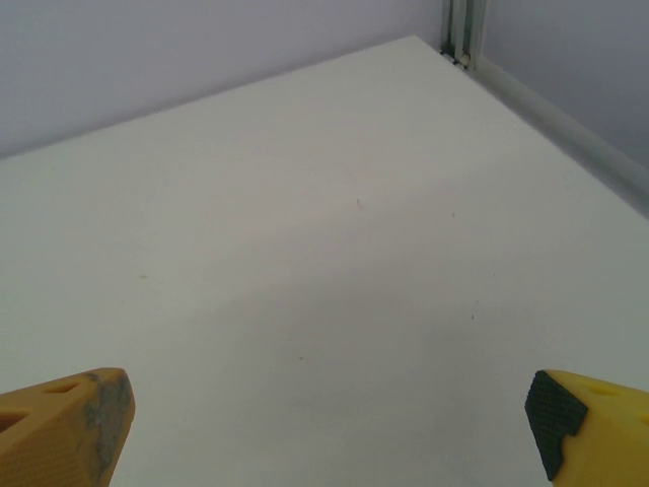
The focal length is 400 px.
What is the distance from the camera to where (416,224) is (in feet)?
0.871

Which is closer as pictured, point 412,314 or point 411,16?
point 412,314

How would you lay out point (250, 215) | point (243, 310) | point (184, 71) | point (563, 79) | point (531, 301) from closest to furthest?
point (531, 301) → point (243, 310) → point (250, 215) → point (563, 79) → point (184, 71)

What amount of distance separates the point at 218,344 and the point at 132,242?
0.121 metres

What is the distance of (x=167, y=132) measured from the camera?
1.293 ft

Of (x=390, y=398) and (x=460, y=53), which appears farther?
(x=460, y=53)

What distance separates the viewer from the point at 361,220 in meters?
0.275

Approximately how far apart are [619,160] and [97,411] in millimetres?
389

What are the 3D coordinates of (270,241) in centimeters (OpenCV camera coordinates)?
(-3.9, -0.1, 27.4)

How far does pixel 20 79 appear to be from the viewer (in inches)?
14.76

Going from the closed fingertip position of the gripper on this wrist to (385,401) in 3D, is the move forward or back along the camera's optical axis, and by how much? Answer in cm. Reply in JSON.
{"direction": "forward", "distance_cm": 9.9}

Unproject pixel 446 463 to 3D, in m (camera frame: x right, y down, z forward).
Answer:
(0.052, 0.096, 0.171)

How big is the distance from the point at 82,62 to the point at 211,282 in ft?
0.938

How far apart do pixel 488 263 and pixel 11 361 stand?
0.295 meters

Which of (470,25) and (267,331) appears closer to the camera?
(267,331)

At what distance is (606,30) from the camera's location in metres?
0.318

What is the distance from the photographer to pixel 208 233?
0.289m

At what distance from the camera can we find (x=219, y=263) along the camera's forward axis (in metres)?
0.268

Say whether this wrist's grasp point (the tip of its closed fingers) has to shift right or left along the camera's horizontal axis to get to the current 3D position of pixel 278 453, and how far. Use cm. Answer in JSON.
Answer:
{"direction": "left", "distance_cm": 2.4}

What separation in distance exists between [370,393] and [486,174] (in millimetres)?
182

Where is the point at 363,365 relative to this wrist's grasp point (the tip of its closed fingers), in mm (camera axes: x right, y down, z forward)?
(18, 28, 112)

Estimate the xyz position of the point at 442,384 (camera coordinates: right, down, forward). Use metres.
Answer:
(0.057, 0.069, 0.194)

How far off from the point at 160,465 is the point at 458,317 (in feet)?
0.550

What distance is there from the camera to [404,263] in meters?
0.246

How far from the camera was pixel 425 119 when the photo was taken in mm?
345

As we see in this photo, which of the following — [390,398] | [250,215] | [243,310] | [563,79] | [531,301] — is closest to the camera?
[390,398]

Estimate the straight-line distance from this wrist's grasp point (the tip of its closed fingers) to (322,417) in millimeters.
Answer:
110
